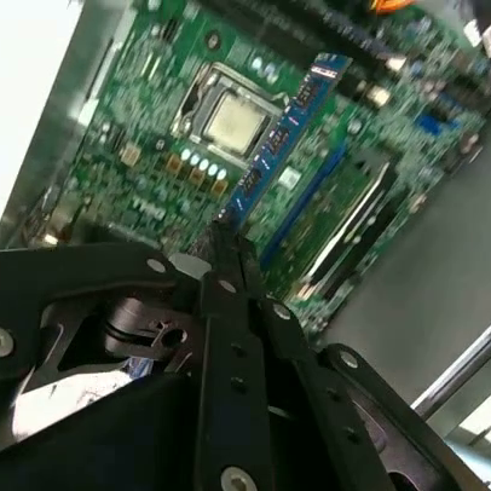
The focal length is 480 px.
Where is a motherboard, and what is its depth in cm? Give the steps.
Pixel: (198, 87)
Edge pixels: (93, 87), (431, 190)
Size in pixels = sqrt((431 - 93)**2 + (190 - 87)**2) = 353 px
True size ~ 25.7 cm
Distance = focal length * true size / size in pixels = 480 * 25.7 / 353 = 34.9 cm
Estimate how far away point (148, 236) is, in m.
0.37
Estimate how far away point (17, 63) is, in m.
0.18
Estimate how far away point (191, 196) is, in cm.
35.9
